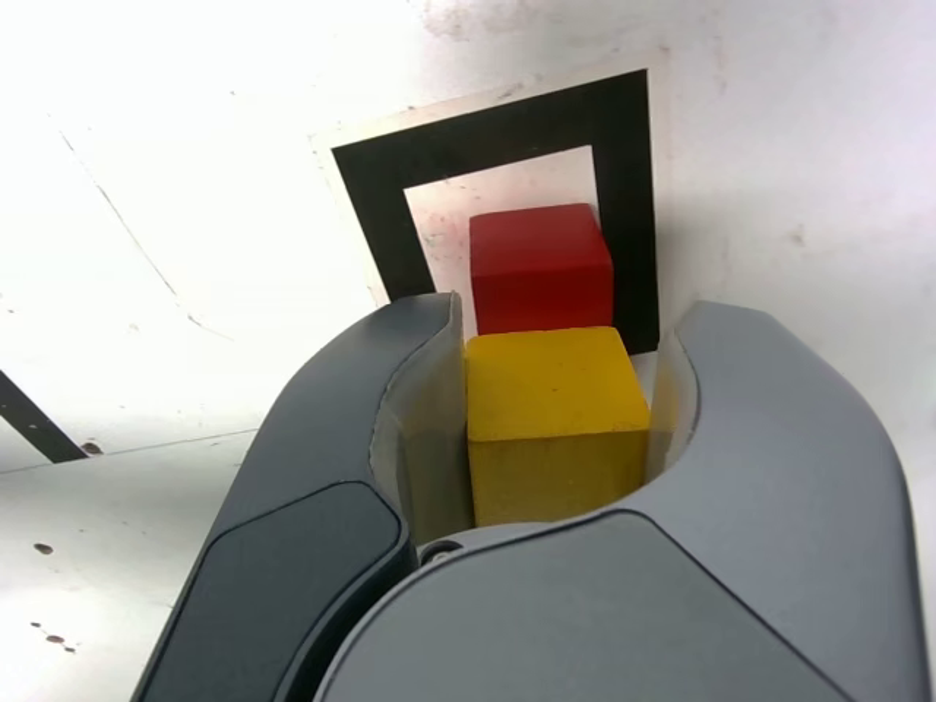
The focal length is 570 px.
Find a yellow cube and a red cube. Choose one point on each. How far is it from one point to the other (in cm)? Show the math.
Yellow cube: pixel (557, 405), depth: about 12.6 cm
Red cube: pixel (541, 262), depth: about 16.4 cm
Offset across the image: about 3.8 cm
Depth offset = 16.4 - 12.6 = 3.8 cm
Total distance = sqrt(offset across the image^2 + depth offset^2) = sqrt(3.8^2 + 3.8^2) = 5.4 cm
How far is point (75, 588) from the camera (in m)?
0.347
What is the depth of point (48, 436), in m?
0.263
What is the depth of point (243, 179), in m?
0.186
